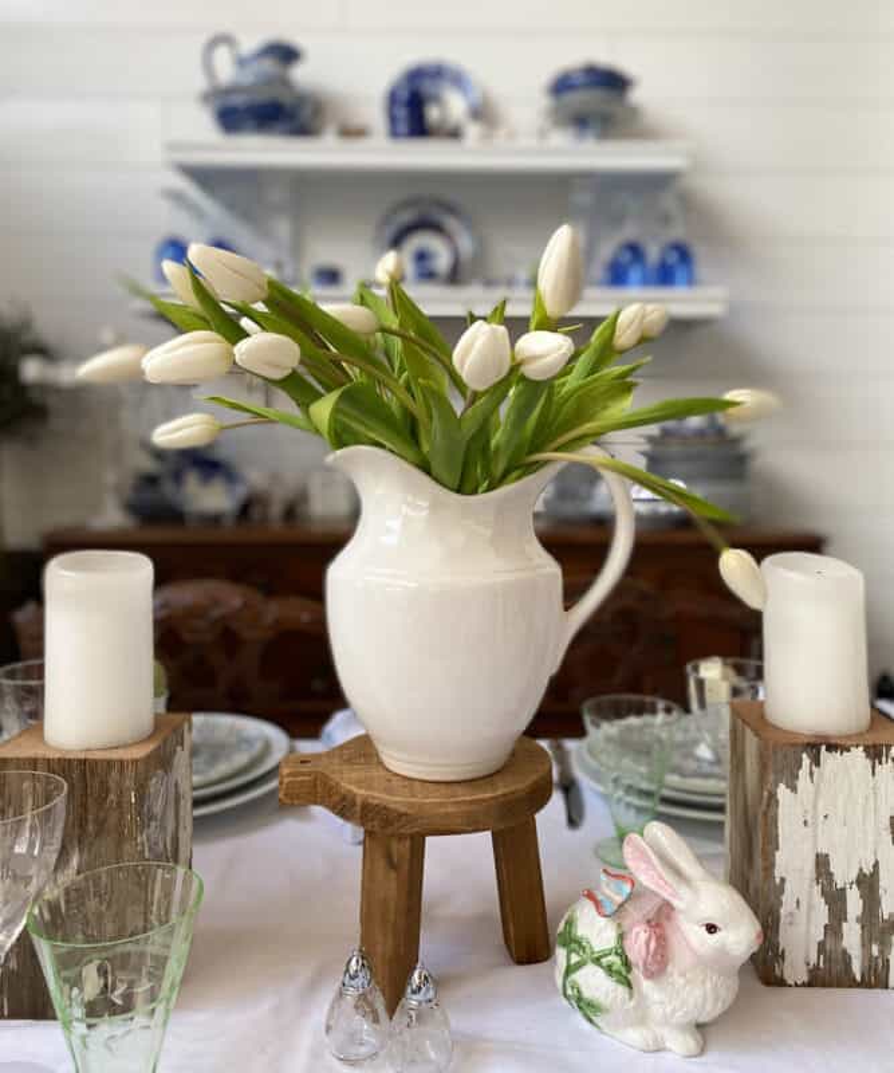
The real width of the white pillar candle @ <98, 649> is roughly 8.1 cm.
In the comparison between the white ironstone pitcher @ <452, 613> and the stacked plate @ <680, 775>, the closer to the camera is the white ironstone pitcher.
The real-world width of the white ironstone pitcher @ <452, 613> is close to 20.9 cm.
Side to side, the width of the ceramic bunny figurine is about 12.7 cm.
